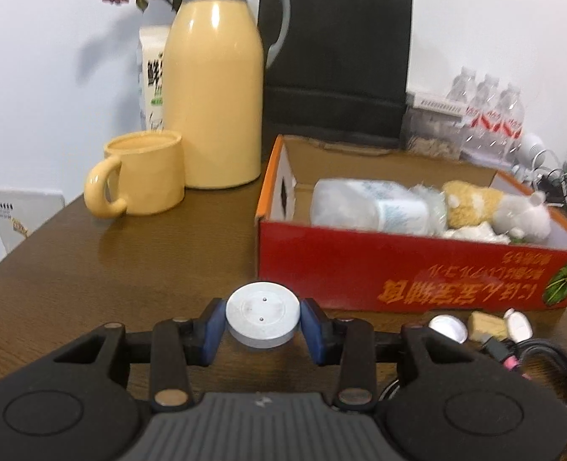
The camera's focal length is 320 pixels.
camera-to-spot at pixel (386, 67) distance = 0.441 m
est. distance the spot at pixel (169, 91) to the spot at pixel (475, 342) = 0.418 m
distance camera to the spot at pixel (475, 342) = 0.192 m
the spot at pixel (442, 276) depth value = 0.201 m
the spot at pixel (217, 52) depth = 0.326 m
